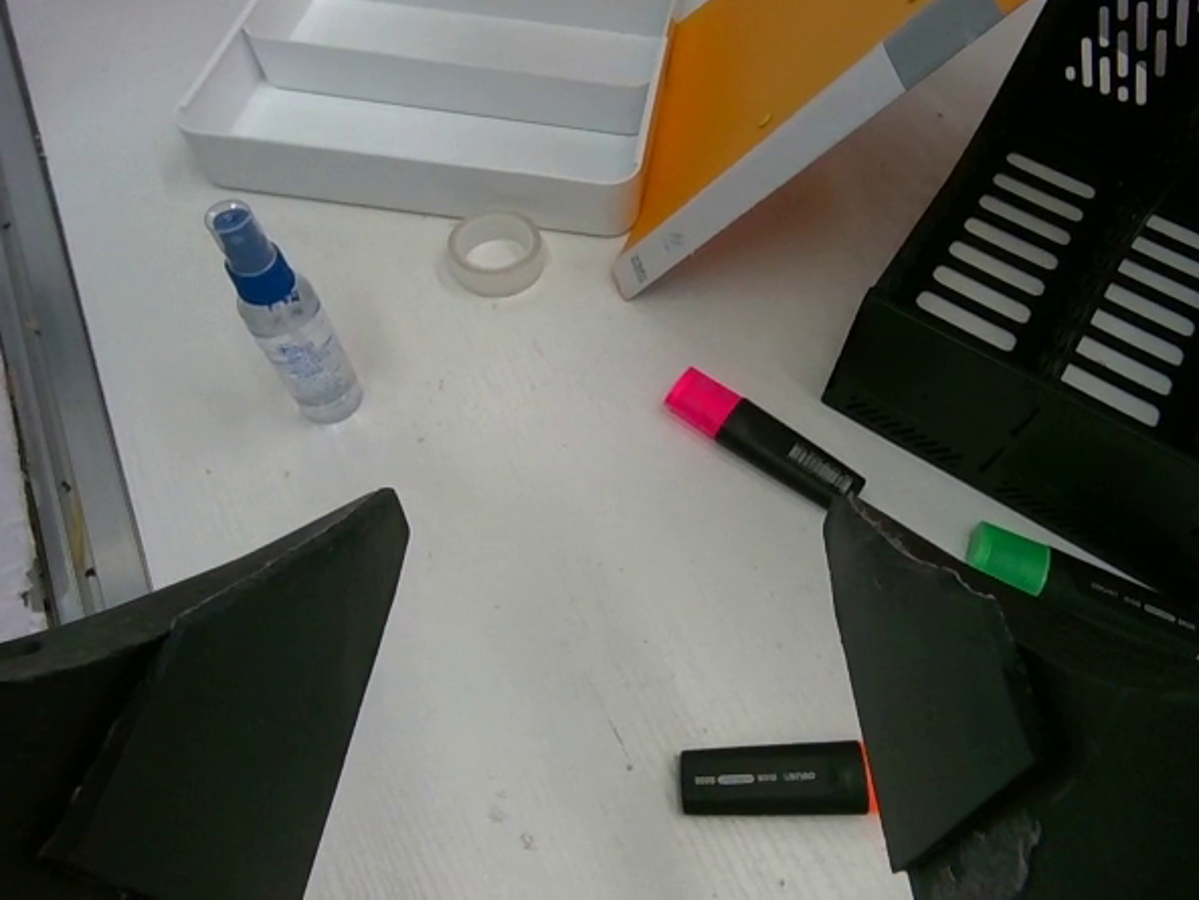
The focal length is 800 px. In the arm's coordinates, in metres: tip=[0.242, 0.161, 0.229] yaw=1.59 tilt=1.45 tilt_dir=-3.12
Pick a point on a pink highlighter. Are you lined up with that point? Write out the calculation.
Pink highlighter: pixel (698, 399)
Where the gripper would land if lowered straight down: (604, 738)
Offset right in the image ~ 0.040 m
Offset up in the image ~ 0.157 m
Image right, in the arm's axes = (cos(yaw), sin(yaw)) = (cos(1.59), sin(1.59)) = (-0.019, 1.000)
Image up, in the arm's axes = (-sin(yaw), cos(yaw)) = (-1.000, -0.019)
Move = offset right * image right + offset up * image up = 0.040 * (-0.019, 1.000) + 0.157 * (-1.000, -0.019) = (-0.158, 0.037) m
Target = tip + move = (0.242, 0.161) + (-0.158, 0.037) = (0.084, 0.198) m
Length of the move = sqrt((-0.158)**2 + 0.037**2) = 0.162 m
Lined up (within 0.02 m)? 0.162 >= 0.02, so no
